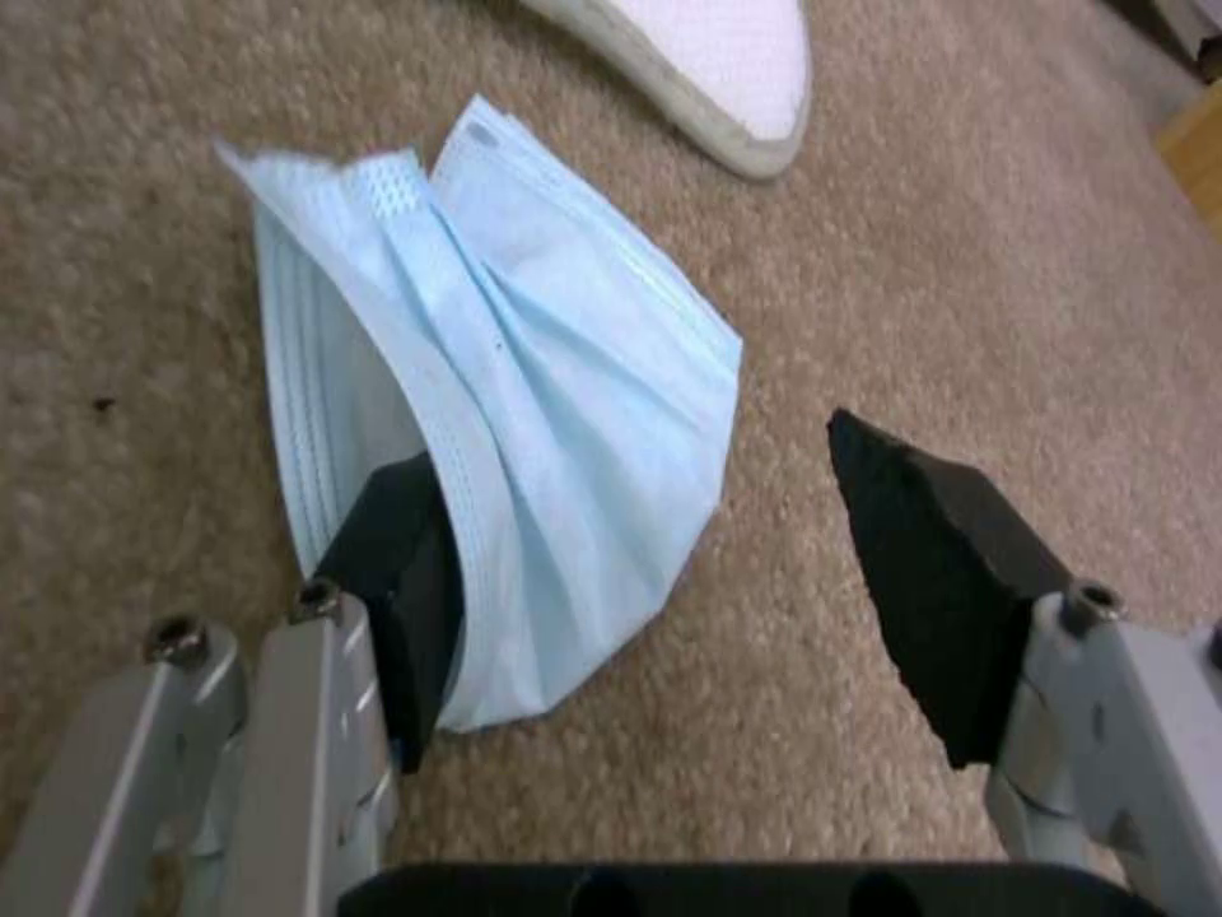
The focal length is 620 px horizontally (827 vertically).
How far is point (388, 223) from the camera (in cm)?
11.2
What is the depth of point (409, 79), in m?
0.155
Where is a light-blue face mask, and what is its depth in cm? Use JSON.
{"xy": [481, 316], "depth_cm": 11.4}
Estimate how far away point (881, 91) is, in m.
0.309
